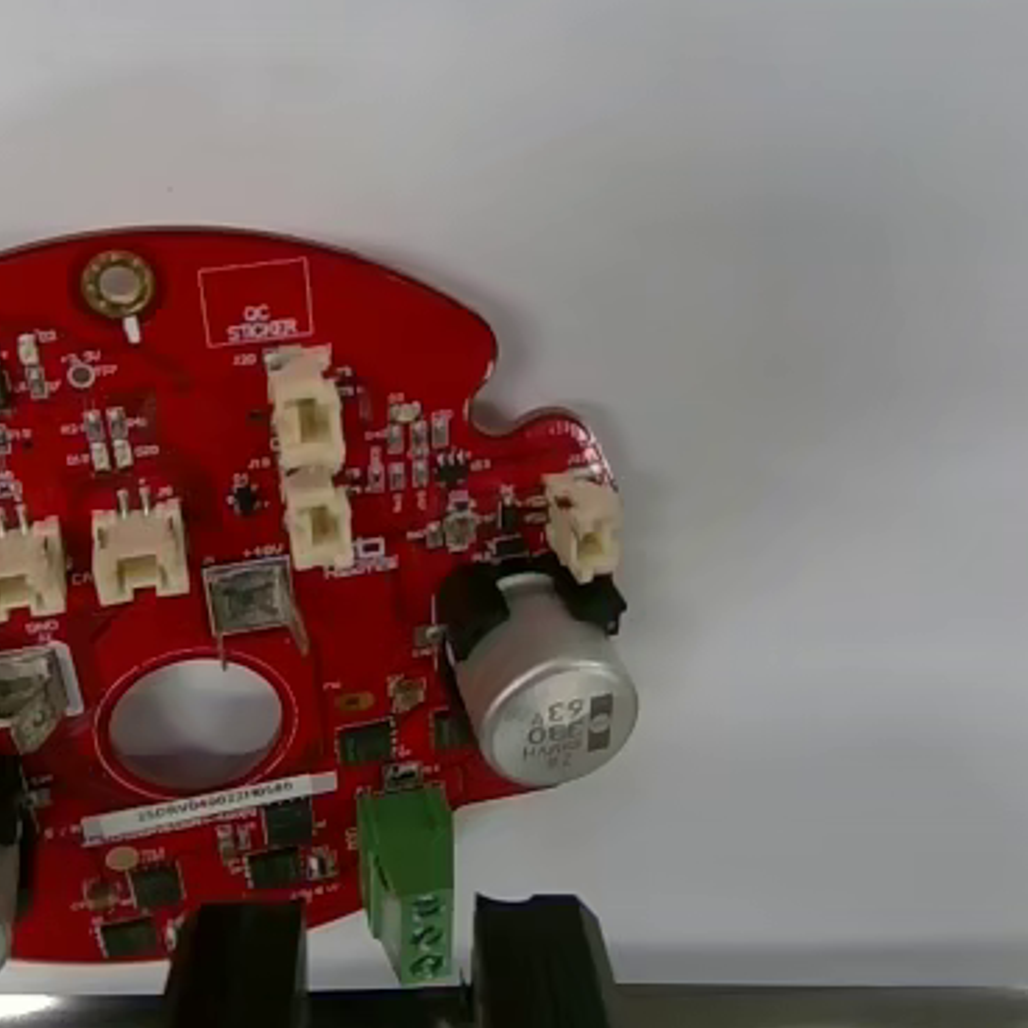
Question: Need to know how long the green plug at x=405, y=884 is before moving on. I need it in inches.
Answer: 0.9 inches

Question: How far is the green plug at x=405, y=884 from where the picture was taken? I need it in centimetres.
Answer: 11.7 centimetres

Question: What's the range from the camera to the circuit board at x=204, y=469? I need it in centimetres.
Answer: 10.2 centimetres

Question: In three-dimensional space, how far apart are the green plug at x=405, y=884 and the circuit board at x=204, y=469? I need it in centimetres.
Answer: 5.1 centimetres

